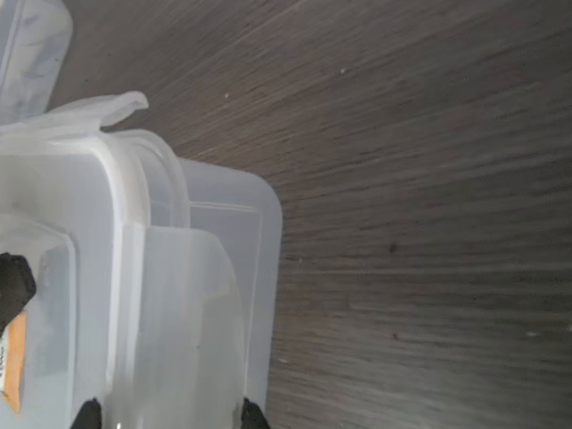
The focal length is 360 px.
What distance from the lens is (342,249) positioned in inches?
5.42

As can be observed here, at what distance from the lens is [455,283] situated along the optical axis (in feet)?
0.393

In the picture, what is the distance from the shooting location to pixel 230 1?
16.6cm

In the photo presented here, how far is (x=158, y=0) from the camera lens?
0.195m

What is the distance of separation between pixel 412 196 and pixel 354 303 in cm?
3.8

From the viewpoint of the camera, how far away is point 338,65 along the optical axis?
13.8 centimetres

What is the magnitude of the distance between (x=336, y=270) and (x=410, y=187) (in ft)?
0.116

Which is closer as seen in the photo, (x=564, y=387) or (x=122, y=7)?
(x=564, y=387)

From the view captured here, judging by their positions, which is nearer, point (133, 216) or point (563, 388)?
point (133, 216)

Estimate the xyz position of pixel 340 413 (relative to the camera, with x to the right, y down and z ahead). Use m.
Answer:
(0.017, 0.066, 0.138)

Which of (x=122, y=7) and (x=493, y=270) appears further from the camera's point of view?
(x=122, y=7)

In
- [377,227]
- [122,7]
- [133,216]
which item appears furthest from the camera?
[122,7]

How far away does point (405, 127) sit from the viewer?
127 millimetres

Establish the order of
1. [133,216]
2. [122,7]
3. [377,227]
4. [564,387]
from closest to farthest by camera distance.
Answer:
[133,216], [564,387], [377,227], [122,7]

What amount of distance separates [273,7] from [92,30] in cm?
16.6

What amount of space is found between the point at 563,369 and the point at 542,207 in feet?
0.119

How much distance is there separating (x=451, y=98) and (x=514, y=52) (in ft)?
0.052

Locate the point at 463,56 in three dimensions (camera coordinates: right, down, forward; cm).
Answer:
(4.7, -4.1, 11.9)

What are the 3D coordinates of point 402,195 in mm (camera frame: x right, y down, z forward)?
(34, -5, 127)

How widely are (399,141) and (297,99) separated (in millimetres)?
41

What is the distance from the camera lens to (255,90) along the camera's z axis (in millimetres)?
158

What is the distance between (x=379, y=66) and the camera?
131mm

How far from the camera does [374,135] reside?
0.132 meters
